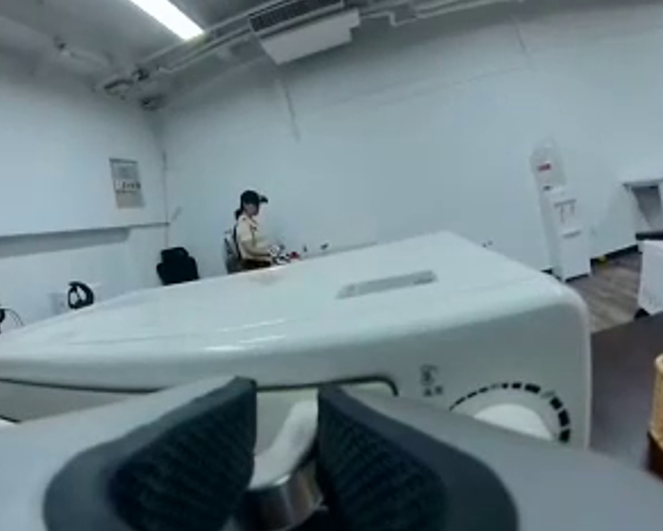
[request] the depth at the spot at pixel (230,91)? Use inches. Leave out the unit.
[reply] 142.2
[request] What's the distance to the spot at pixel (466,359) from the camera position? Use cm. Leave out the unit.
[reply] 11.2
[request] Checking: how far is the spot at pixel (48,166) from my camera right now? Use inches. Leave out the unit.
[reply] 91.3
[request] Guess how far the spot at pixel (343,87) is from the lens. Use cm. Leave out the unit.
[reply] 338.2
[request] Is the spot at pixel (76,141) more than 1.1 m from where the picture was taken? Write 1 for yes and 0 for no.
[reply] 1
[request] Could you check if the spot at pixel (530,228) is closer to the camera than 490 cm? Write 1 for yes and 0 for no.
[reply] 1
